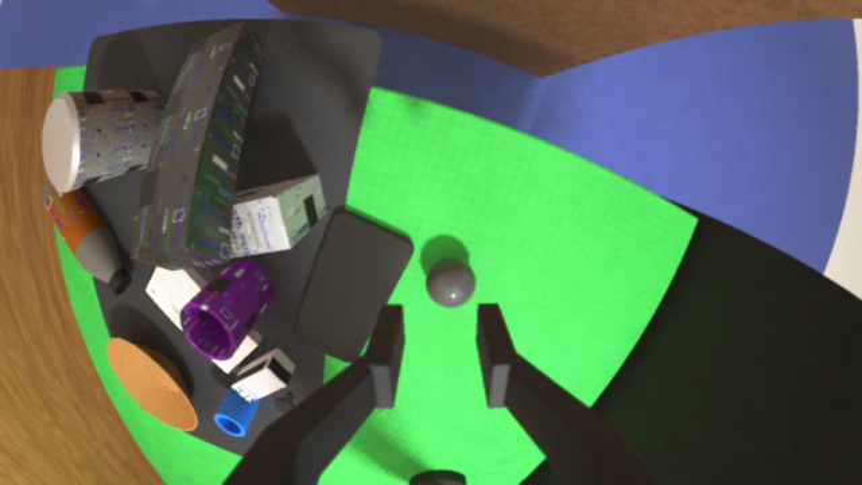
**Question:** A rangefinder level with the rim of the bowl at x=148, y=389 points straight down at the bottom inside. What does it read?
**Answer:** 4 centimetres

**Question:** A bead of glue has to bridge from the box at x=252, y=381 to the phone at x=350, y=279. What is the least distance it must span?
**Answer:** 3 centimetres

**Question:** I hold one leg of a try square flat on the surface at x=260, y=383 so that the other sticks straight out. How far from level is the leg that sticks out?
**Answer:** 90 deg

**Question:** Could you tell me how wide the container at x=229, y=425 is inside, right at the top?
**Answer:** 3 centimetres

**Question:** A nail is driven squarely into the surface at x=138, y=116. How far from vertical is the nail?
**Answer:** 90 deg

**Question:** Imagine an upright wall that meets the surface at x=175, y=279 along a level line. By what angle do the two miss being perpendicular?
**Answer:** 0 deg

